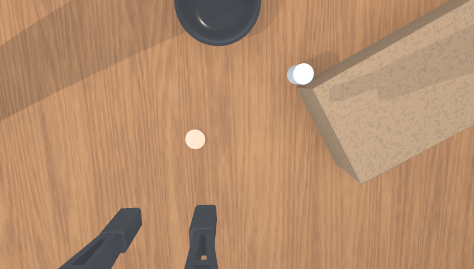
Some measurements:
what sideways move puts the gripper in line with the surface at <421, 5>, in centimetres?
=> Looks like 22.5cm right.
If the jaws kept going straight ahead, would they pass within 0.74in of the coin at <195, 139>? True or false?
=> true
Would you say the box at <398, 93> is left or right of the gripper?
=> Right for the box at <398, 93>.
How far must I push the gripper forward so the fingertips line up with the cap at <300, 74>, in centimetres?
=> I'd say 15.4cm.
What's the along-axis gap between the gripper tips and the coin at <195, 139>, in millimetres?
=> 185mm more.
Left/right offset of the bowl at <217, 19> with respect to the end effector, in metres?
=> Close to 0.017m right.
